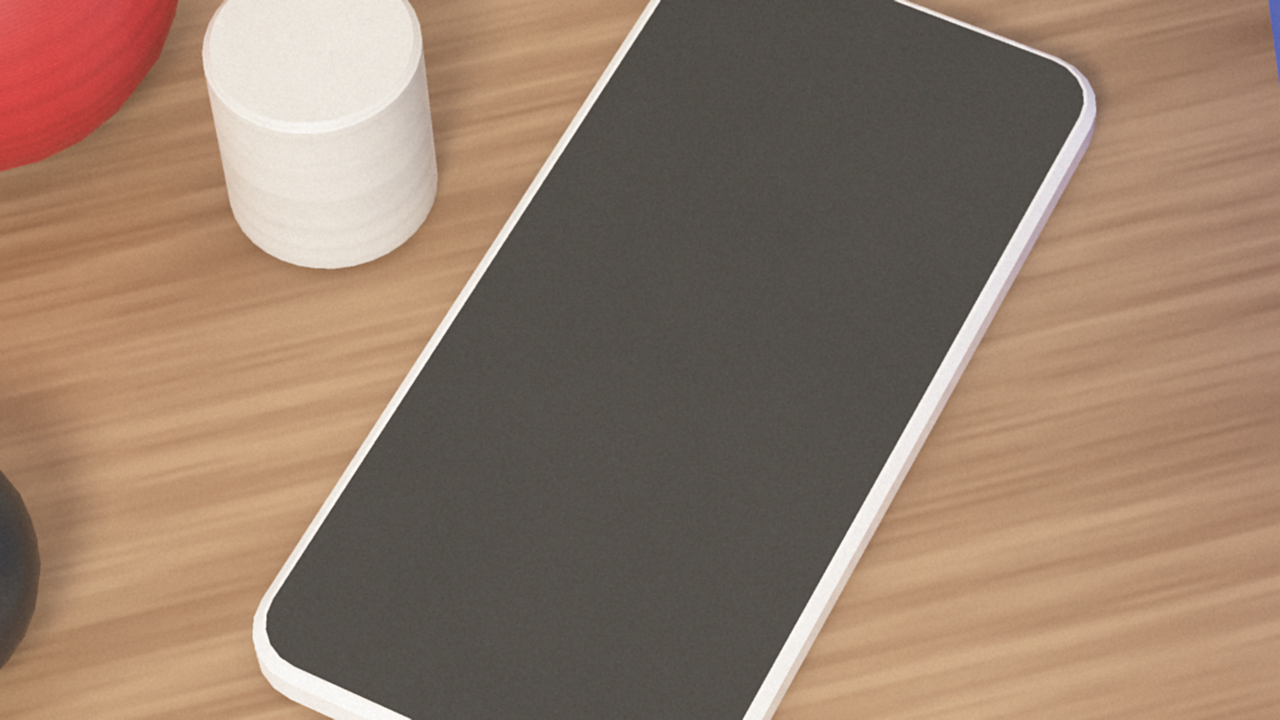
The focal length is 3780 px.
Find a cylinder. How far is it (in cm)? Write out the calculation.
Pixel: (322, 125)
Edge pixels: (218, 141), (430, 117)
Span in the image = √((430 - 218)² + (141 - 117)²) = 213 px
Real span ≈ 3.3 cm
Distance from the camera = focal length · real span / span in the image = 3780 · 3.3 / 213 = 58.6 cm
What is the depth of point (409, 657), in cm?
54.9
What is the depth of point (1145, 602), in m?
0.561
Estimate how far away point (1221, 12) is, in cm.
62.2
